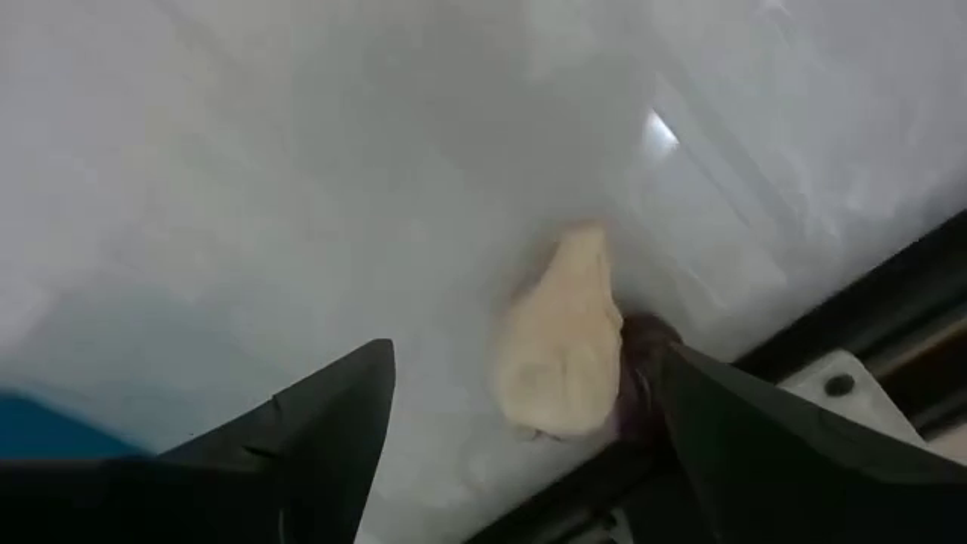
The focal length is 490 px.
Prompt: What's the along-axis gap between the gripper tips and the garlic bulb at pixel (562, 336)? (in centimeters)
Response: 4.0 centimeters.

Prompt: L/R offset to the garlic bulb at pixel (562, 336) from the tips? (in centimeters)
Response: Right: 1.3 centimeters.

